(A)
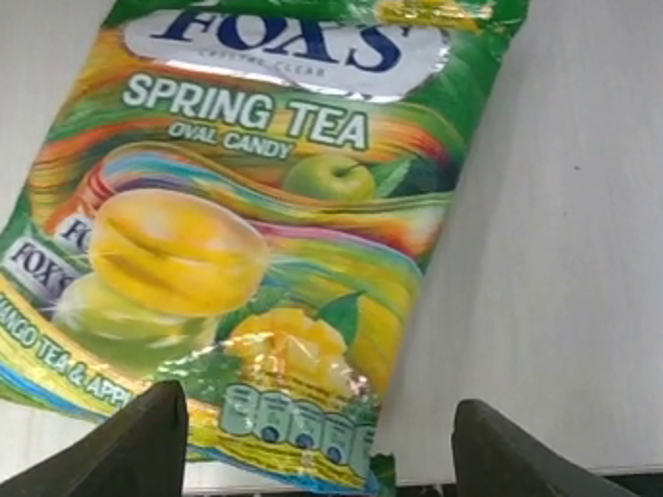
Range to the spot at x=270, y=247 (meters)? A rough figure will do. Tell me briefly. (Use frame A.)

Estimated at 0.19 m.

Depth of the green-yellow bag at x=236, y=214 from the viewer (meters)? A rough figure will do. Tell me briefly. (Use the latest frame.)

About 0.20 m from the camera.

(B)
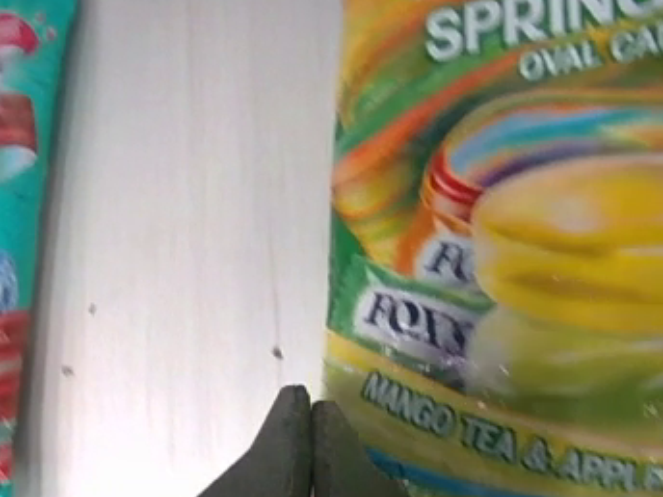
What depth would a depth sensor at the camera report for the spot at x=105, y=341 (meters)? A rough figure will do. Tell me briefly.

Estimated at 0.22 m.

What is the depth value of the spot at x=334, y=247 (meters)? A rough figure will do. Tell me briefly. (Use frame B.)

Somewhere near 0.16 m.

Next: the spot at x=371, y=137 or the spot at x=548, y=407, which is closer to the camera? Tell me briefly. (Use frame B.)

Going with the spot at x=548, y=407.

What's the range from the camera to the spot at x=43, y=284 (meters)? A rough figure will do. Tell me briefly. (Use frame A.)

Roughly 0.20 m from the viewpoint.

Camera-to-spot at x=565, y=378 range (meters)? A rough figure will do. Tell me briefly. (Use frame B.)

The spot at x=565, y=378 sits about 0.13 m away.

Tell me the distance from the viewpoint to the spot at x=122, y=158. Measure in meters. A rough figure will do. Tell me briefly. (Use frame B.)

About 0.23 m.

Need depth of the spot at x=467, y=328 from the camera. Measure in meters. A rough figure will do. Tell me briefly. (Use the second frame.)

It's roughly 0.14 m from the lens.

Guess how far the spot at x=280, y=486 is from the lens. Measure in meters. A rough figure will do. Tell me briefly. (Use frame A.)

Roughly 0.20 m from the viewpoint.

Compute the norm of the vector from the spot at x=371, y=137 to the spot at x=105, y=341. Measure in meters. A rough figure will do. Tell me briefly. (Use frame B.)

It comes to 0.11 m.

